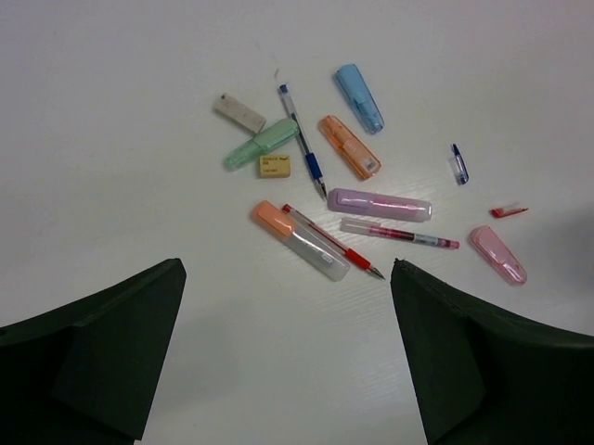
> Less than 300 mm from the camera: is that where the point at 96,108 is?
no
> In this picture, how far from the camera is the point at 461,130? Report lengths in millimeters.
Somewhere near 447 mm.
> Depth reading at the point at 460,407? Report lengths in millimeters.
I'd say 86 mm.
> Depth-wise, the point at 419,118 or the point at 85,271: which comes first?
the point at 85,271
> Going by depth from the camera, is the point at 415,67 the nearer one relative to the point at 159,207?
no
